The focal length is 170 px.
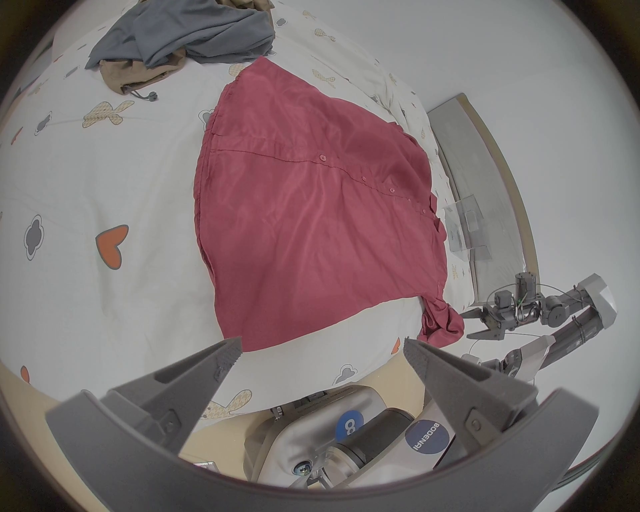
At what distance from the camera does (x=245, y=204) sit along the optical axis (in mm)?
182

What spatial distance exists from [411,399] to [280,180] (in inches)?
56.00

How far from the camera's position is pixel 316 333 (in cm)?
21.1

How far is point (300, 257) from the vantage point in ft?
0.66

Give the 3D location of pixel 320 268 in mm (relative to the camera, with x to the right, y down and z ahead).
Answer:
(1, 15, 211)

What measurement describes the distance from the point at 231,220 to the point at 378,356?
0.991 feet

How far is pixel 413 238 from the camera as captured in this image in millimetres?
375

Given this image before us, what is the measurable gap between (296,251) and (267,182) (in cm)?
9.4

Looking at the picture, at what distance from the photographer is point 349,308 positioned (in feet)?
0.69

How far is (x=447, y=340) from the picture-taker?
0.32 metres

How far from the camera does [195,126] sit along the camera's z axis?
157 mm

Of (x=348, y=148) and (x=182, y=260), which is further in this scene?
(x=348, y=148)

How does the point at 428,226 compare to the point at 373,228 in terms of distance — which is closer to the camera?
the point at 373,228

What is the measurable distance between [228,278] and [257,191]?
0.11m

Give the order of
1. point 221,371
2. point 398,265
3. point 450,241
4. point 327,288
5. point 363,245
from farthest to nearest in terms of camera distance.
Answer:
point 450,241 > point 398,265 > point 363,245 > point 327,288 > point 221,371

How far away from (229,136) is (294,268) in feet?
0.62

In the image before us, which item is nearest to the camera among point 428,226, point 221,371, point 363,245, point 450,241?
point 221,371

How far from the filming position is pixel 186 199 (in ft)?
0.48

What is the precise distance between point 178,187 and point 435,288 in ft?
1.58

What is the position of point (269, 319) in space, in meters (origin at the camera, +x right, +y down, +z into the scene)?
(-0.050, 0.063, 0.163)

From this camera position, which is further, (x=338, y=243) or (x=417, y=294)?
(x=417, y=294)

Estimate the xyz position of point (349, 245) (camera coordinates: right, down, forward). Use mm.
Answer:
(42, -16, 249)

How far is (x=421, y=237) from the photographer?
40.3cm
